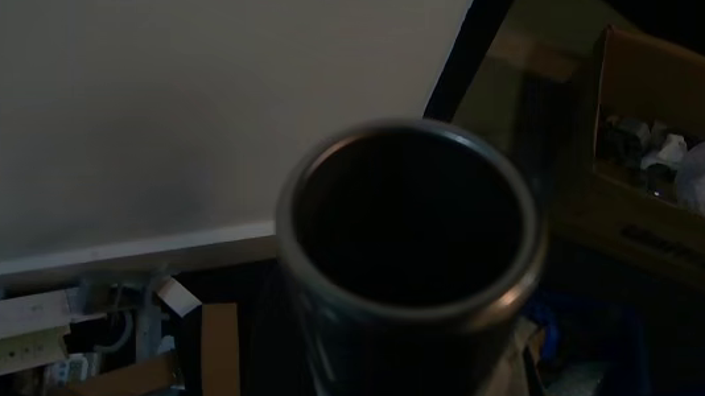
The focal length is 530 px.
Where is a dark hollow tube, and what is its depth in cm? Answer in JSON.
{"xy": [396, 188], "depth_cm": 9.1}
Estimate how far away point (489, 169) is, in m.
0.080
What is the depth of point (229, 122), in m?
0.443
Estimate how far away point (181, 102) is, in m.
0.408
